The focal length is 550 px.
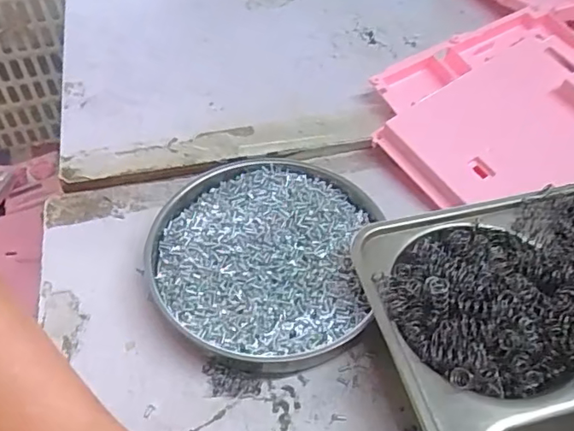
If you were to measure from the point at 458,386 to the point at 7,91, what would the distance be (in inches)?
49.36

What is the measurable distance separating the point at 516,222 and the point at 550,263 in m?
0.038

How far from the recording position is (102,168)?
36.4 centimetres

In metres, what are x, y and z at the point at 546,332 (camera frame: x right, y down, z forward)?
(0.118, 0.053, 0.253)

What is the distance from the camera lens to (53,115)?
1.293m

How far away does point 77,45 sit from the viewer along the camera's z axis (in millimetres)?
468

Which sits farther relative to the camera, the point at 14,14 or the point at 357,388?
the point at 14,14

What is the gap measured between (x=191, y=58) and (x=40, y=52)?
0.876 metres

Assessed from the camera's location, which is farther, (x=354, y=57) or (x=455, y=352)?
(x=354, y=57)

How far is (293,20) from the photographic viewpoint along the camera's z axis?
48.8cm

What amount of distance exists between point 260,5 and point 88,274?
12.25 inches

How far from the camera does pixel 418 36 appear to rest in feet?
1.573

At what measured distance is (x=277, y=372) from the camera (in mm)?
286

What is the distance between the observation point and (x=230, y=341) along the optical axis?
0.283 metres

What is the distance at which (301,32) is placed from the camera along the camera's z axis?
0.471 m

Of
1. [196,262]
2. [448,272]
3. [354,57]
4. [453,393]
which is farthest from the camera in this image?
[354,57]

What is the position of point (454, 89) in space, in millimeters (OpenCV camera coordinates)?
(115, -86, 379)

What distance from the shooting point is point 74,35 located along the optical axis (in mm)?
476

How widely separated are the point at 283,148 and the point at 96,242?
0.137m

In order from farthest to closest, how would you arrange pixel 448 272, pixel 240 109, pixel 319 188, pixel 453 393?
pixel 240 109 > pixel 319 188 > pixel 448 272 > pixel 453 393

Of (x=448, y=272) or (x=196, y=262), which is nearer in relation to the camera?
(x=448, y=272)

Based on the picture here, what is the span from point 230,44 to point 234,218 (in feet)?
0.647

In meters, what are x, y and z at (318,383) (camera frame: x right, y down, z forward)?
(0.016, 0.086, 0.284)
